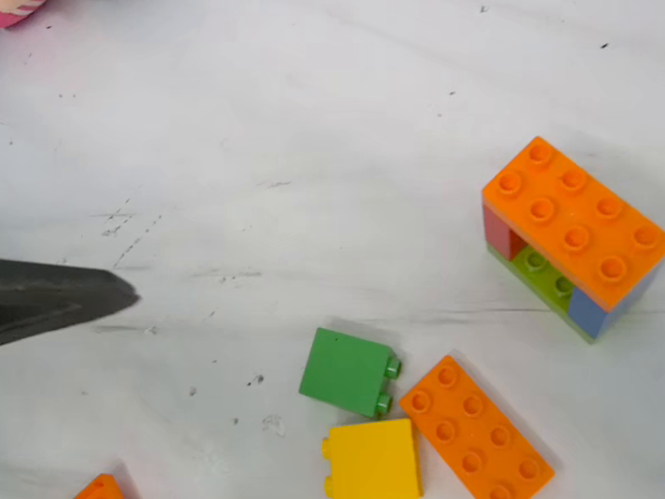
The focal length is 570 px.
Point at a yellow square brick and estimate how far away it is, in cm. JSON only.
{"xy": [369, 453], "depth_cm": 25.0}
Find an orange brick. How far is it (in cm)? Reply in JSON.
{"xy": [470, 432], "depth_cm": 24.5}
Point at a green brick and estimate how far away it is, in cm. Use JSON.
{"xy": [352, 365], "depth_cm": 26.5}
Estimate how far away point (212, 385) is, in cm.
30.0
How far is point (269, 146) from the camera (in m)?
0.338
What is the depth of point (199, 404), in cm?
30.0
